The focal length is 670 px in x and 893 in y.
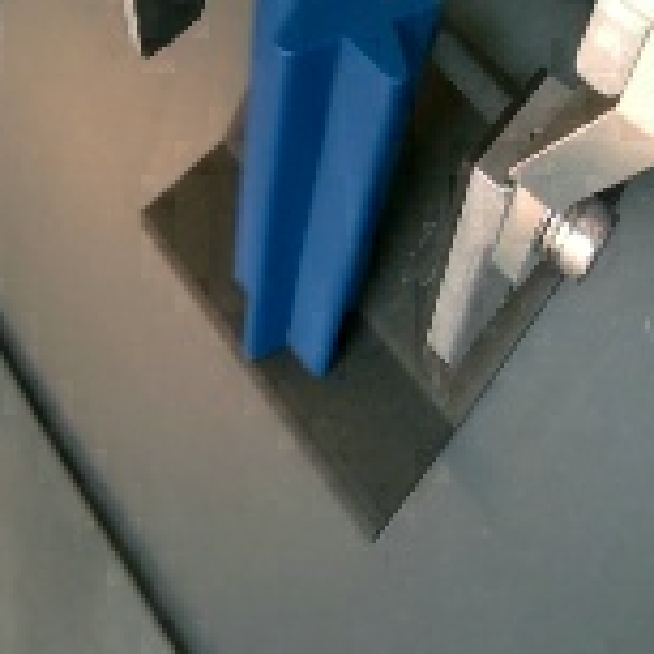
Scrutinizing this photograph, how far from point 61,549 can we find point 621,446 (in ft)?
0.776

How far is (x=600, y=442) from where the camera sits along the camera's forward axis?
0.216 meters

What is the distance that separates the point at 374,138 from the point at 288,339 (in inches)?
3.27

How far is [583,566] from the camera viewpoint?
22.3 centimetres

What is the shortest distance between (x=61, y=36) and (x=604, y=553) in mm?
271

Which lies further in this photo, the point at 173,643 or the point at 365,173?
the point at 173,643

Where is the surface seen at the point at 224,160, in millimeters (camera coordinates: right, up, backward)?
(-39, 48, -252)

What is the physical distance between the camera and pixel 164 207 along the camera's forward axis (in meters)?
0.241

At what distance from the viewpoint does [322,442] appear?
220 mm

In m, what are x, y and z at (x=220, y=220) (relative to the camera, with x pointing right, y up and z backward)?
(-0.039, 0.030, -0.243)

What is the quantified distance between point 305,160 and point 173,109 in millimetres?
127

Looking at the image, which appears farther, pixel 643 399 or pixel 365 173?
pixel 643 399

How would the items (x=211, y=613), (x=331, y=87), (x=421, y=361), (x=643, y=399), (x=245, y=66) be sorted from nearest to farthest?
(x=331, y=87) → (x=643, y=399) → (x=421, y=361) → (x=245, y=66) → (x=211, y=613)

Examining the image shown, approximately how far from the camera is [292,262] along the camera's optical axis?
195 millimetres

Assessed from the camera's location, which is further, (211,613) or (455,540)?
(211,613)

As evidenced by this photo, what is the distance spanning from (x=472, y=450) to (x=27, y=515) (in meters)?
0.207

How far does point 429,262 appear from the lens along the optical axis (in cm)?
22.5

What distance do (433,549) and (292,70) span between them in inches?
5.91

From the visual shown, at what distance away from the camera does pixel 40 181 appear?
1.027 ft

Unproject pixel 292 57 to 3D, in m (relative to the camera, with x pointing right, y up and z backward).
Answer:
(-0.007, 0.043, -0.141)

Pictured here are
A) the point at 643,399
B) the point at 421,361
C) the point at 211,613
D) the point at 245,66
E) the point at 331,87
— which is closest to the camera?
the point at 331,87

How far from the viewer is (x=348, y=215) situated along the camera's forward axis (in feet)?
0.559

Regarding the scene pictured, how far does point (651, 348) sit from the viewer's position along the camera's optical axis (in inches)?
8.12
